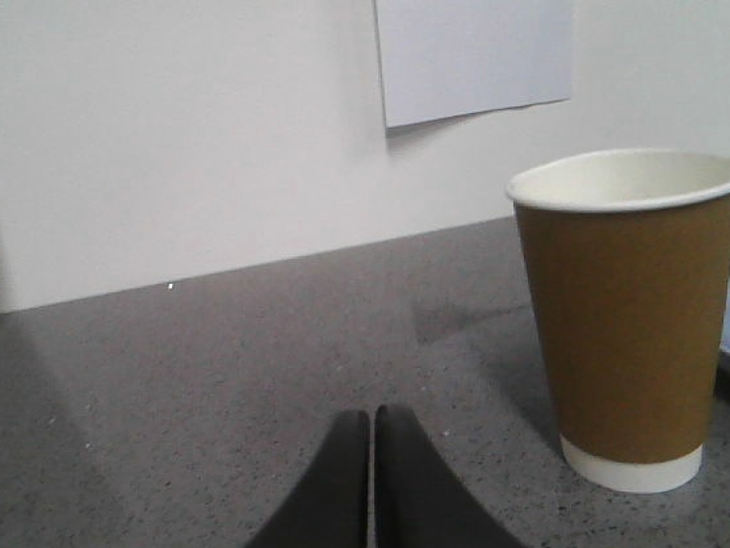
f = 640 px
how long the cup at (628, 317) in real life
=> 14.6 cm
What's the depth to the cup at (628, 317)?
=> 23.5 cm
